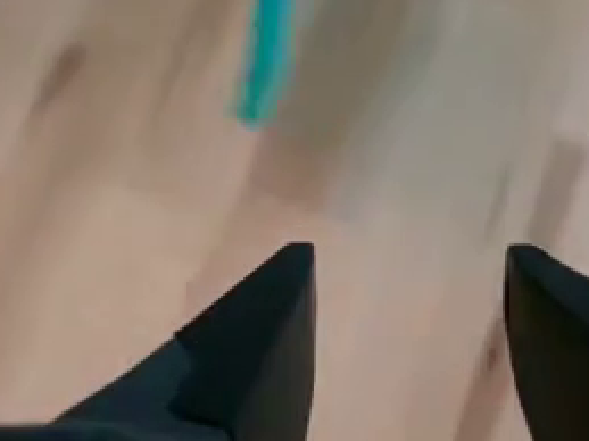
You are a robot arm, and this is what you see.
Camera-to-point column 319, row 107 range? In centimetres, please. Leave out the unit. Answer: 23.7
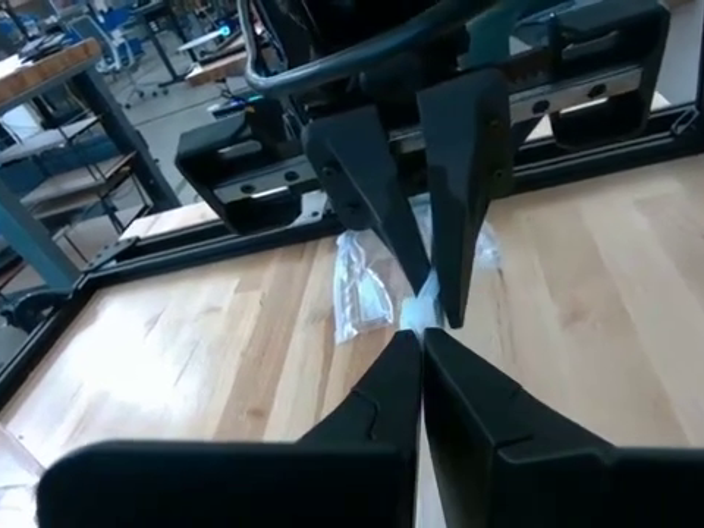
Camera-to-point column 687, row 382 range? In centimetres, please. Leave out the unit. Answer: 27.0
